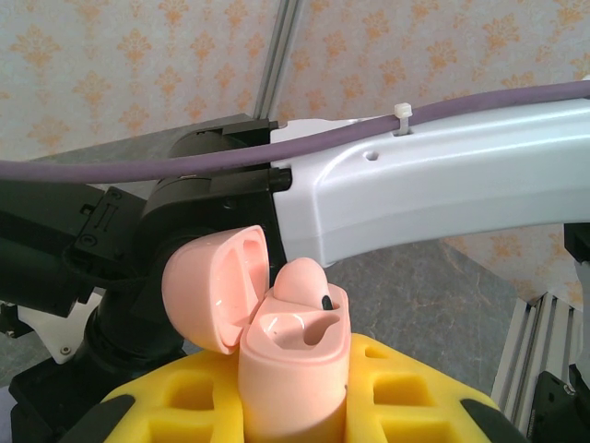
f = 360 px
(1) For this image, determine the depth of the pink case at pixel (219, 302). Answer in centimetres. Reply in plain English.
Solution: The pink case at pixel (219, 302) lies at roughly 7 centimetres from the camera.
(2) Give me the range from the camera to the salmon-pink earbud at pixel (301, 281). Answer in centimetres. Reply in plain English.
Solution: The salmon-pink earbud at pixel (301, 281) is at a depth of 8 centimetres.
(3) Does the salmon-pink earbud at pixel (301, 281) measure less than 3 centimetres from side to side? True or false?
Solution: true
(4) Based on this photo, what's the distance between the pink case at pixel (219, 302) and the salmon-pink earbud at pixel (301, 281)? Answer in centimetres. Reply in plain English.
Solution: As the crow flies, the pink case at pixel (219, 302) to the salmon-pink earbud at pixel (301, 281) is 2 centimetres.
